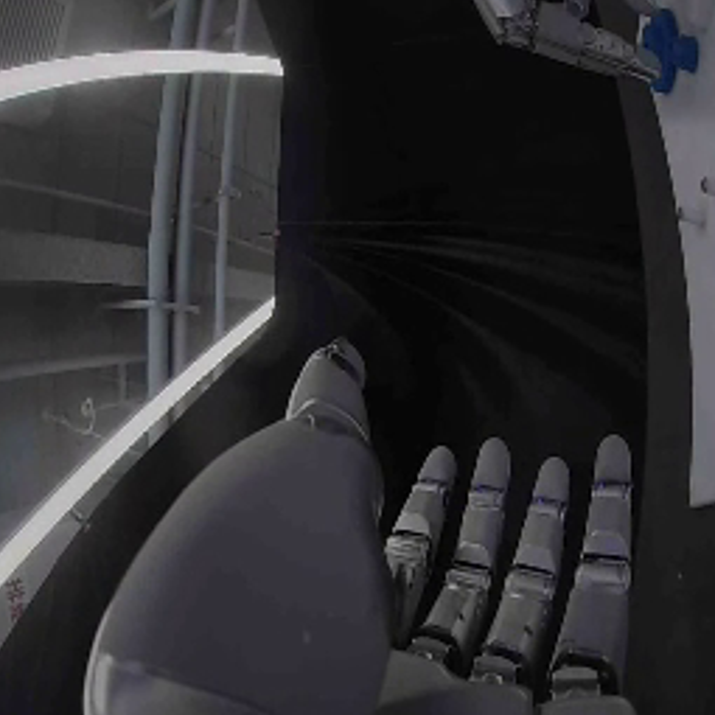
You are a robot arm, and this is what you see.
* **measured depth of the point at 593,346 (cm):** 88.2
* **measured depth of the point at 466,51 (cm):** 111.3
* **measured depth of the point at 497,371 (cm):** 93.7
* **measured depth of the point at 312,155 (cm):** 143.2
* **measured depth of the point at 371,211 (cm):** 134.3
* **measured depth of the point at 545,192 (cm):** 106.6
